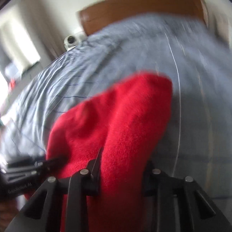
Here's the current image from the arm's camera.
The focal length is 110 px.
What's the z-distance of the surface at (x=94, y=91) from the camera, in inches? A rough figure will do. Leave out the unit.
10
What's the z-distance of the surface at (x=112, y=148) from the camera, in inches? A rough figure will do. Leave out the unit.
4
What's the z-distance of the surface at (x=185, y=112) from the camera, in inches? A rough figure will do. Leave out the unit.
6
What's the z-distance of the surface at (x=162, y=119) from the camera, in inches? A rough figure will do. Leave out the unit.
4
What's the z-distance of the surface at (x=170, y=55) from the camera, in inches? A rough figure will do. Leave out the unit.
11
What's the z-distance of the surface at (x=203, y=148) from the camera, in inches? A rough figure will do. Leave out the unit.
4
